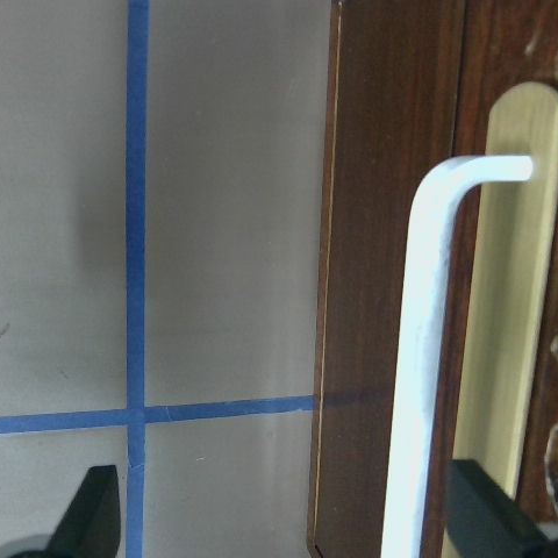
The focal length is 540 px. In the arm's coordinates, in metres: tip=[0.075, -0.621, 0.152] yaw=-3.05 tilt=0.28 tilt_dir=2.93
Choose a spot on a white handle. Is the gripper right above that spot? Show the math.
White handle: at (424, 349)
Where the gripper would land: (188, 332)
Gap right in the image ≈ 0.046 m
Gap up in the image ≈ 0.035 m, after correcting for the viewing angle (in raw pixels, the point is below the landing spot)
Image right, in the arm's axes = (cos(yaw), sin(yaw)) = (cos(-3.05), sin(-3.05)) = (-0.996, -0.091)
Image up, in the arm's axes = (-sin(yaw), cos(yaw)) = (0.091, -0.996)
Move = gap right × image right + gap up × image up = 0.046 × (-0.996, -0.091) + 0.035 × (0.091, -0.996) = (-0.043, -0.039) m
Target = tip + move = (0.075, -0.621) + (-0.043, -0.039) = (0.032, -0.660) m
Distance to move = √((-0.043)² + (-0.039)²) = 0.058 m
Lined up (within 0.02 m)? 0.058 ≥ 0.02, so no
